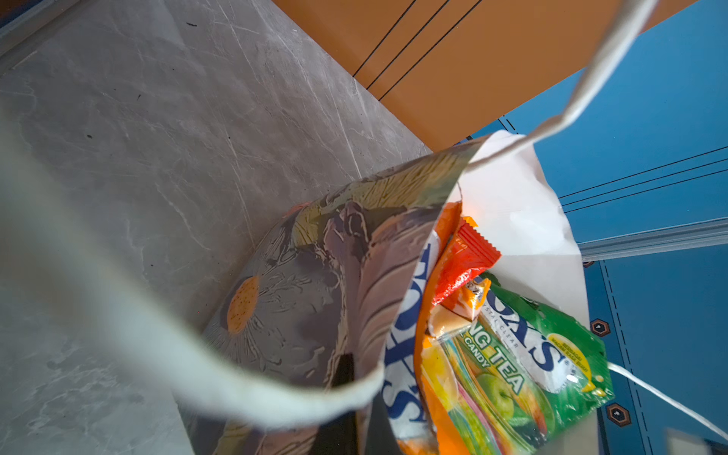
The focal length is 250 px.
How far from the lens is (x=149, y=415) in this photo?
0.726ft

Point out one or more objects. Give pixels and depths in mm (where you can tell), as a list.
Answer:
- multicoloured candy pouch [485,378]: 171 mm
- green pouch [551,346]: 169 mm
- white cord handle [157,346]

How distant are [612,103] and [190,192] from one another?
72.1 centimetres

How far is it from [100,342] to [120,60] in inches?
10.66

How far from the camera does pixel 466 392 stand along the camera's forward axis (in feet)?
0.533

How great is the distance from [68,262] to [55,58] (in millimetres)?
188

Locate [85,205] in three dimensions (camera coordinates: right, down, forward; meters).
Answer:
(-0.246, -0.015, 0.231)

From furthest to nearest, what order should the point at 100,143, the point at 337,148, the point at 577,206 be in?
the point at 577,206 → the point at 337,148 → the point at 100,143

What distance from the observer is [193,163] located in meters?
0.294

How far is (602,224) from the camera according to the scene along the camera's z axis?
752 mm

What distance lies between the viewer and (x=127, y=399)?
216 millimetres

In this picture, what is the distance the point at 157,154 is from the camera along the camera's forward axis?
0.275m

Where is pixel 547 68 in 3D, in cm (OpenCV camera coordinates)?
(33.4, -25.3, 44.5)

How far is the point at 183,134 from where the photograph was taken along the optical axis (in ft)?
0.970

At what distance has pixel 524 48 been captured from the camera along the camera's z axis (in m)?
0.427

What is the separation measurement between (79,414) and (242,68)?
39.0 cm

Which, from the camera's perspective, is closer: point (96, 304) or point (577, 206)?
point (96, 304)

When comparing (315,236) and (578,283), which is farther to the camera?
(578,283)
